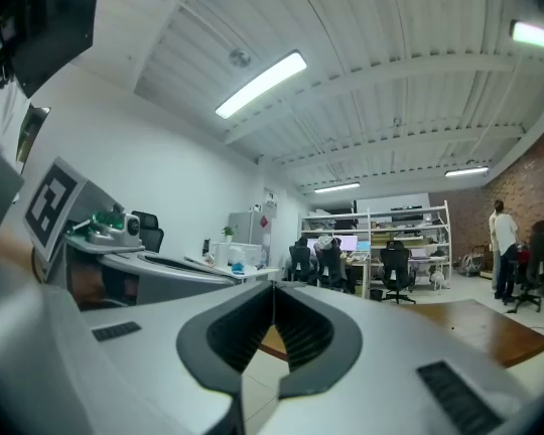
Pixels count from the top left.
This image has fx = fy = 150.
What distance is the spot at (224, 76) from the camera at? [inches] It's roughly 52.3 inches from the lens.
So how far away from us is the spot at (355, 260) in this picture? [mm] The camera is 2692 millimetres from the spot at (355, 260).
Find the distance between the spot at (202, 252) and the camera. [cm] Roughly 213.5 centimetres.
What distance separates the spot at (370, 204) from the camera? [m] The spot at (370, 204) sits about 5.545 metres away.
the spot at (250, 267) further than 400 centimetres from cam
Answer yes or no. No
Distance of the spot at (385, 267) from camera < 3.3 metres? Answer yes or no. Yes
